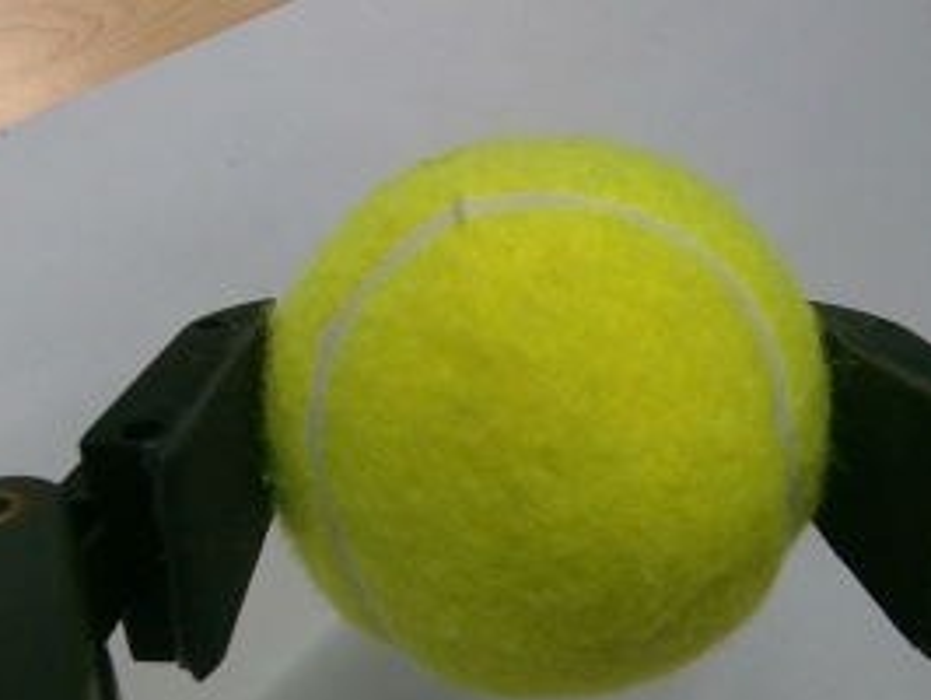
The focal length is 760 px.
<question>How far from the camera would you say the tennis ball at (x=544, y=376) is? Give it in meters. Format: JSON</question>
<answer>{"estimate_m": 0.078}</answer>
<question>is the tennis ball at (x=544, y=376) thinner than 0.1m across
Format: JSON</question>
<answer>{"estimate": true}</answer>
